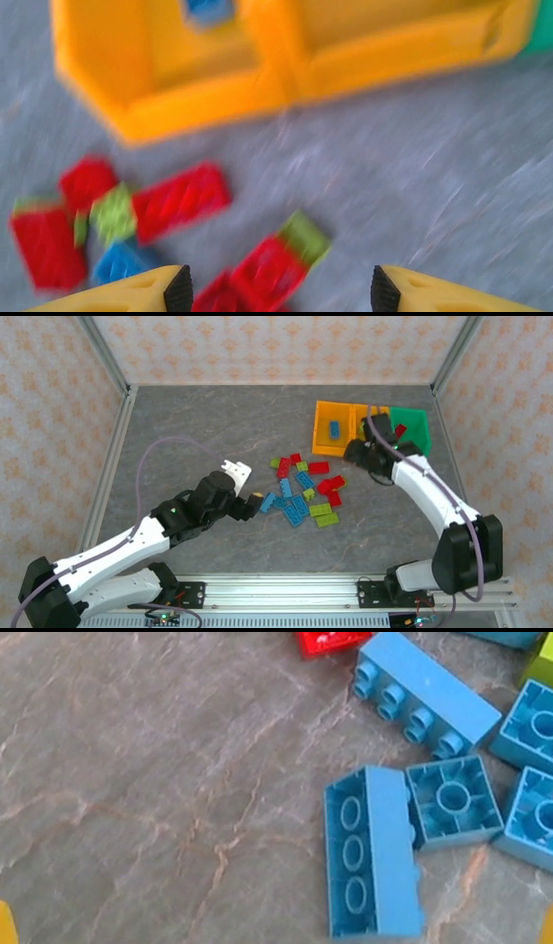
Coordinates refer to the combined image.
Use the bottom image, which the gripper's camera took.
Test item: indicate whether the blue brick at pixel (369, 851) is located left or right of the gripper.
It's right for the blue brick at pixel (369, 851).
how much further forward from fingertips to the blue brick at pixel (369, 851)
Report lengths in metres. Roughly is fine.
Around 0.11m to go.
